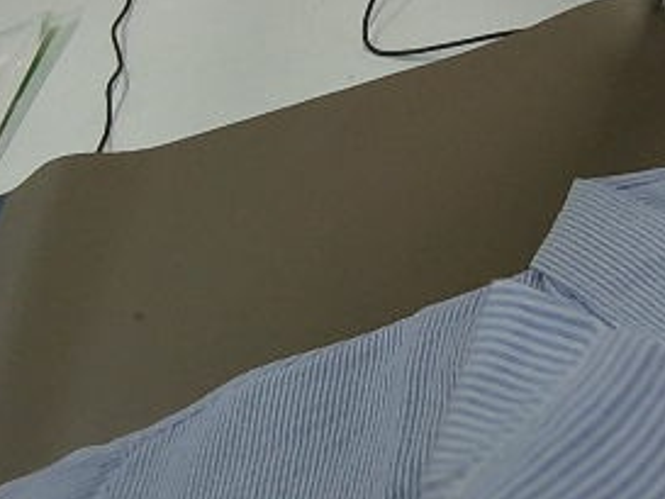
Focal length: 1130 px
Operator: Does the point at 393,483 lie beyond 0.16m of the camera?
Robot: Yes
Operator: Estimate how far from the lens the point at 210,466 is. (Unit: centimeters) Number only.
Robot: 41.5
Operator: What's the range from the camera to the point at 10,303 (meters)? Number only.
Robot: 0.548
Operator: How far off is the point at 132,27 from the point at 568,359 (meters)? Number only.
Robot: 0.761
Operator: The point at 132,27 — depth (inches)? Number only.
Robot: 35.9
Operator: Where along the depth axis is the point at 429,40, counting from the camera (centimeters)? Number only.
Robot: 72.4
